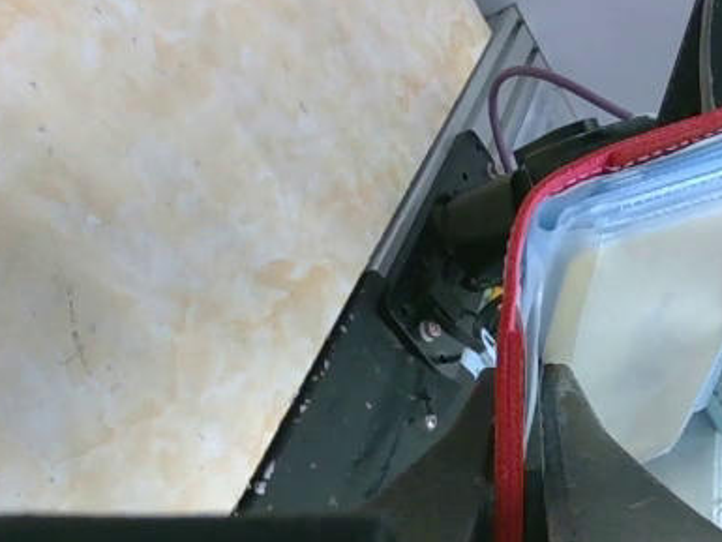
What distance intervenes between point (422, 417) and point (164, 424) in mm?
165

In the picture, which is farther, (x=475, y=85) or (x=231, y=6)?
(x=475, y=85)

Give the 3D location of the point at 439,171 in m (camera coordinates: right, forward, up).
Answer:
(0.055, 0.554, 0.068)

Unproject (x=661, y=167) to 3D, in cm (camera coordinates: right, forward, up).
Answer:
(4.8, 12.4, 1.7)

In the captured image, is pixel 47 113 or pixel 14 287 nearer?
pixel 14 287

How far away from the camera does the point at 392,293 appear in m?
0.468

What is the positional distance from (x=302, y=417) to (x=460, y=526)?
0.326 m

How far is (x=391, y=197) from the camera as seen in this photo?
509mm

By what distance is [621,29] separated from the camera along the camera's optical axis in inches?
28.05

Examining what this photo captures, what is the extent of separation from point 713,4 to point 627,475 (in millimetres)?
171

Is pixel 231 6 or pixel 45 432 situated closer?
pixel 45 432

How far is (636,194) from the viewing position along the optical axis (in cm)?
12.6

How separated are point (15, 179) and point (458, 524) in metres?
0.285

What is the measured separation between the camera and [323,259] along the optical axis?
44.4 cm

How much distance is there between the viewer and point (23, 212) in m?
0.324

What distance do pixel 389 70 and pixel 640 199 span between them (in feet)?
1.438

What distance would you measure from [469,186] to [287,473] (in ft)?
0.863

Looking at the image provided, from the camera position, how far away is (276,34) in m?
0.466

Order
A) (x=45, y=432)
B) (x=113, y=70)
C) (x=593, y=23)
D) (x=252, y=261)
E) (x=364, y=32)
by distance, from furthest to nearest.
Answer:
(x=593, y=23)
(x=364, y=32)
(x=252, y=261)
(x=113, y=70)
(x=45, y=432)

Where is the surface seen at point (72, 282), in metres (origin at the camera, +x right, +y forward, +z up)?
(-0.105, 0.330, -0.004)

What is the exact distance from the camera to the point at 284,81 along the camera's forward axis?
459mm

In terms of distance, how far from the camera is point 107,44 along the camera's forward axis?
0.374 metres

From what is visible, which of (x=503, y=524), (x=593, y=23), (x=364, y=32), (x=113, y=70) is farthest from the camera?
(x=593, y=23)
